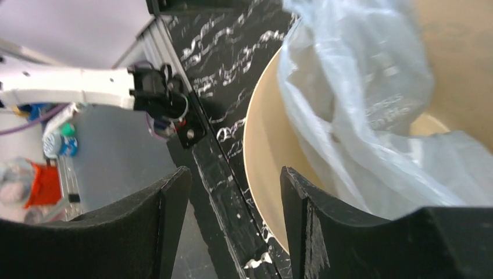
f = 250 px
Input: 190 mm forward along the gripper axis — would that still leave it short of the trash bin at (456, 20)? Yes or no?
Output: No
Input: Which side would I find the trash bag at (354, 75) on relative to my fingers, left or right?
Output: right
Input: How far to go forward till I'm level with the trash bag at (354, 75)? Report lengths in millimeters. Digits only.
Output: 59
